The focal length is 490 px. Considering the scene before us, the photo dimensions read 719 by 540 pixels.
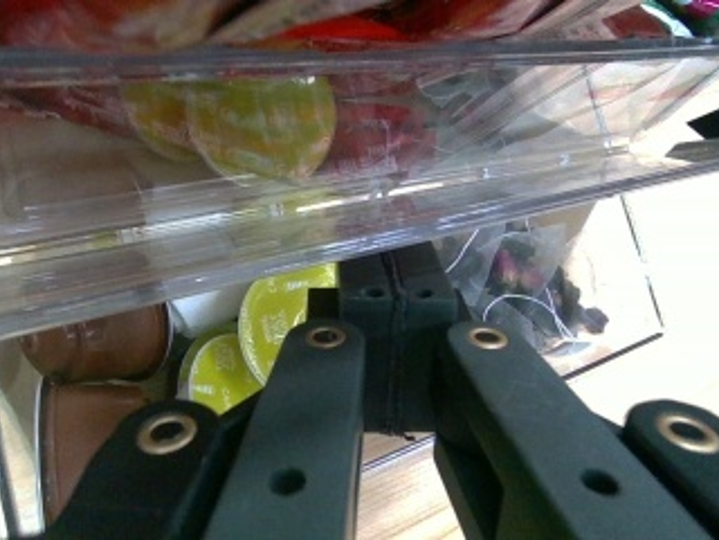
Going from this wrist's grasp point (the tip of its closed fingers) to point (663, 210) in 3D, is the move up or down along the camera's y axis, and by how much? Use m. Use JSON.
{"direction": "up", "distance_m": 0.054}

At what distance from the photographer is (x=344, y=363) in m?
0.072

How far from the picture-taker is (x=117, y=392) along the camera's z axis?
14.7 cm

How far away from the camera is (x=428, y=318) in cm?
8.3

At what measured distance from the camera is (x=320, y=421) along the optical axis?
60mm

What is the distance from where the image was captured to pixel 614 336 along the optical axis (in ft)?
0.756

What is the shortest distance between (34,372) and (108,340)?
22mm

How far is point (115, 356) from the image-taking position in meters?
0.156

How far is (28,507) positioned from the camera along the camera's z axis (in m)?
0.119

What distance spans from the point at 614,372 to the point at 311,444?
12.01 inches

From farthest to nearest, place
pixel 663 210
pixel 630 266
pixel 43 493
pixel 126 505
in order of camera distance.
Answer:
1. pixel 663 210
2. pixel 630 266
3. pixel 43 493
4. pixel 126 505

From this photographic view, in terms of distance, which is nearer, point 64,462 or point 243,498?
point 243,498

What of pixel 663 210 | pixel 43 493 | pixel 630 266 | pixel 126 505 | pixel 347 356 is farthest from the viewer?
pixel 663 210

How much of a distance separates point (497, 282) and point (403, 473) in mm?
103

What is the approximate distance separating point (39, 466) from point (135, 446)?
9.3cm

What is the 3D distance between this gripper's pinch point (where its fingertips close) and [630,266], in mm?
172

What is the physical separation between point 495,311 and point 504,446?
7.15 inches

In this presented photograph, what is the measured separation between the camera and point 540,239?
0.802 feet

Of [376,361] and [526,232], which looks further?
[526,232]

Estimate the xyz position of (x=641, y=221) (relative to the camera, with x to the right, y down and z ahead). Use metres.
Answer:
(0.235, -0.040, 0.411)

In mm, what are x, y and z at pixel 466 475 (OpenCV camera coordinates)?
(16, 30, 72)

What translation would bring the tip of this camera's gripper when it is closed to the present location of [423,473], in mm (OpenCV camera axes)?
(24, 97, 127)

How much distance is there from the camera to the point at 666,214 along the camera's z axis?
0.426m

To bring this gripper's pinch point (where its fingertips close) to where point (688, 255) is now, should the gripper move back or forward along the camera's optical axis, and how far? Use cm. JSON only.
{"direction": "forward", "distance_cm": 28.7}

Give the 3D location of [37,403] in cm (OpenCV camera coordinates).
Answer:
(-8.9, 3.7, 13.1)
